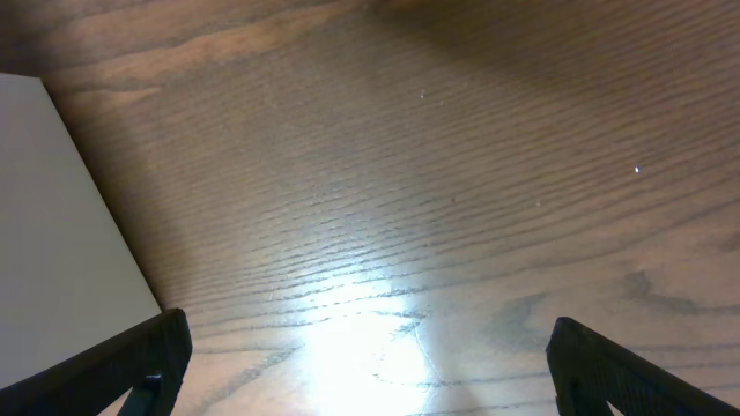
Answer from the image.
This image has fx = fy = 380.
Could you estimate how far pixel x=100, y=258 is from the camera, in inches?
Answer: 8.7 in.
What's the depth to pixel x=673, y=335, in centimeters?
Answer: 22.1 cm.
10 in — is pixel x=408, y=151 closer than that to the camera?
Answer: Yes.
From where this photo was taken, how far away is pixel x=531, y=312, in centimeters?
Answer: 22.7 cm.
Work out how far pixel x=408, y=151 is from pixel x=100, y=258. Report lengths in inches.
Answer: 7.6 in.
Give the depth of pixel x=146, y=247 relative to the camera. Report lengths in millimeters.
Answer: 244 mm.
